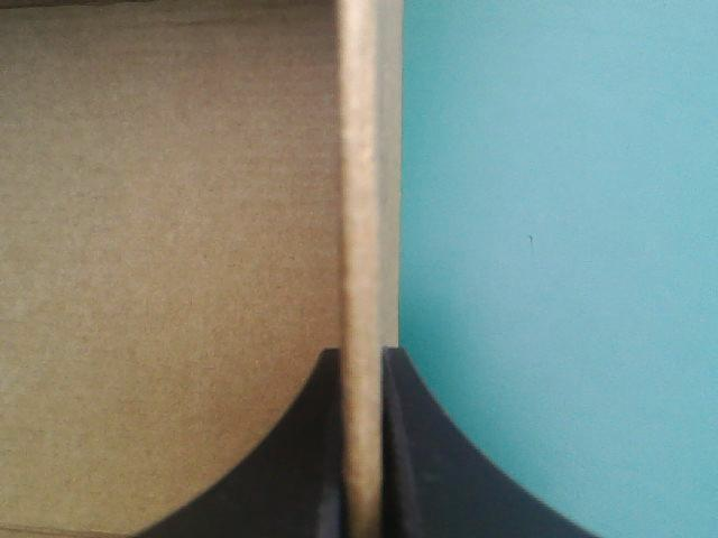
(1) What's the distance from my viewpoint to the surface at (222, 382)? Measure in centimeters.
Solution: 16.4 cm from the camera.
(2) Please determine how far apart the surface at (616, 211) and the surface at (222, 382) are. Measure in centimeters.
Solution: 28.6 cm or so.
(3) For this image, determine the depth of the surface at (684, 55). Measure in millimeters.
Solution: 374 mm.
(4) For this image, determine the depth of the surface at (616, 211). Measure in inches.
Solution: Approximately 14.0 in.
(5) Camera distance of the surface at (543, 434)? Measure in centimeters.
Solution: Estimated at 32.5 cm.
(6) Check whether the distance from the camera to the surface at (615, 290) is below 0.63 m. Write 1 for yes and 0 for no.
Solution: 1
